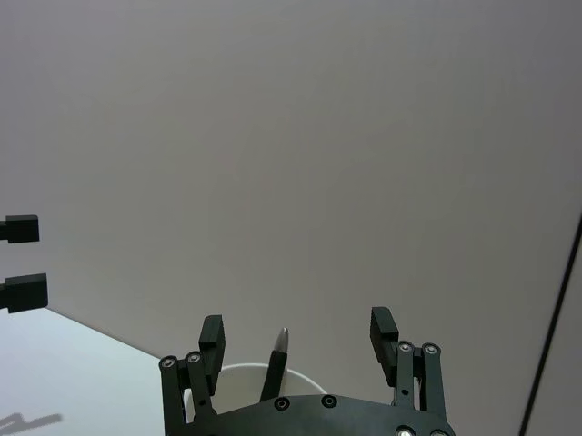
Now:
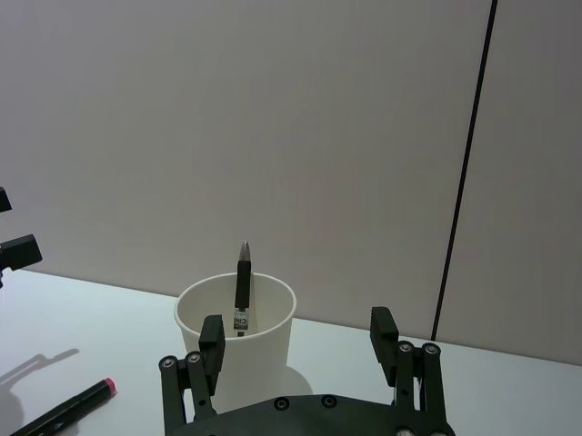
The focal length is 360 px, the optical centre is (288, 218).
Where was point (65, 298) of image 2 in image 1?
[71, 347]
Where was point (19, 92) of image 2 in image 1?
[90, 130]
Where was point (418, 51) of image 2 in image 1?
[519, 144]
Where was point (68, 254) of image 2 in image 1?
[89, 298]
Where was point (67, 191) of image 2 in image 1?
[106, 232]
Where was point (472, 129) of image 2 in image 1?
[580, 241]
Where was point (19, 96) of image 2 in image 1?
[89, 134]
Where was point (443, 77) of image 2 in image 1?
[547, 176]
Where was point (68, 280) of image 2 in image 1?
[81, 326]
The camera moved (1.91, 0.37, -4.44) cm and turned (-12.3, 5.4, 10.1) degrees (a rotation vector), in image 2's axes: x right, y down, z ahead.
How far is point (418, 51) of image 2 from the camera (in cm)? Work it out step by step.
Match in image 1: (519, 144)
Lens distortion: small
With the camera's turn undone = (519, 144) rotated by (12.3, -5.4, -10.1) degrees = (467, 26)
Disparity in x = 467 - 418 = 49 px
Pixels from centre = 467 - 288 = 179 px
Depth = (focal length * move right - pixels from centre * move ahead) / disparity = (360 * 1.91 - 179 * (-4.44)) / 49 = (687.6 - (-794.76)) / 49 = 1482.36 / 49 = 30.3 cm
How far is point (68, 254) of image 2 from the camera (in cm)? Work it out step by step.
Match in image 1: (89, 298)
Lens distortion: small
With the camera's turn undone = (89, 298) rotated by (12.3, -5.4, -10.1) degrees = (61, 259)
Disparity in x = 61 - 68 = -7 px, too small to triangulate
Estimated depth: about 50.9 cm
